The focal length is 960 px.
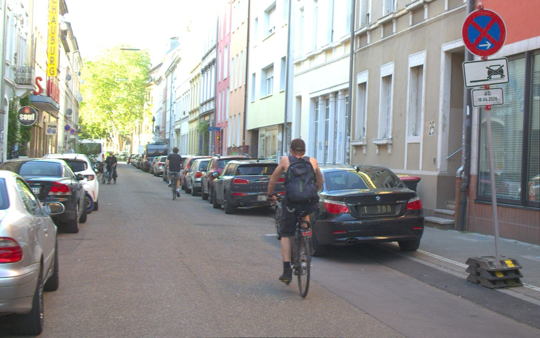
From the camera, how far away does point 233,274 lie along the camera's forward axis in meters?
12.7

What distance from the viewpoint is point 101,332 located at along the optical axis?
8.50 m

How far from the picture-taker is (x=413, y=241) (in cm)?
1507

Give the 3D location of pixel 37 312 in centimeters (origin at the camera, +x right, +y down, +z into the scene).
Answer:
(-183, 116, 765)

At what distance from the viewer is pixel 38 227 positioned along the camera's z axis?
7.91 m

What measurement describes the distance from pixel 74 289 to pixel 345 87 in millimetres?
21100

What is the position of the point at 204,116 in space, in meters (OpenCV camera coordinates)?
(-5.18, -3.98, 78.72)

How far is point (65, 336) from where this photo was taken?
8.30 m

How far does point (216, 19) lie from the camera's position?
74.5 meters

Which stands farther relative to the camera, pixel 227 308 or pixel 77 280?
pixel 77 280

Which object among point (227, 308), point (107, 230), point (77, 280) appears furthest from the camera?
point (107, 230)

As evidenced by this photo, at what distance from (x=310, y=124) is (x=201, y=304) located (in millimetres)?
26775

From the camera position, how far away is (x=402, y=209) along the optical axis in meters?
14.9

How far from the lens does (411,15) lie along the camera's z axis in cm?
2420

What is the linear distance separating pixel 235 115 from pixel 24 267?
175 ft

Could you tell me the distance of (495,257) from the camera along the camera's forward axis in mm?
15199

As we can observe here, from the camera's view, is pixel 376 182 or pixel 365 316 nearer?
pixel 365 316

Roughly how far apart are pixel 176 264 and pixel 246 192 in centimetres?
1211

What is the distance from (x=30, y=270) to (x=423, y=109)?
56.6 ft

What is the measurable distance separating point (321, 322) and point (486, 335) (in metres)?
1.57

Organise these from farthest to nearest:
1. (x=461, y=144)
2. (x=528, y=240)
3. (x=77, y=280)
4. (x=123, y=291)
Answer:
1. (x=461, y=144)
2. (x=528, y=240)
3. (x=77, y=280)
4. (x=123, y=291)

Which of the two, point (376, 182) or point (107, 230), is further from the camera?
point (107, 230)

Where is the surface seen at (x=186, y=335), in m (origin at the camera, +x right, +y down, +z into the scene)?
(-0.70, 1.45, 8.29)
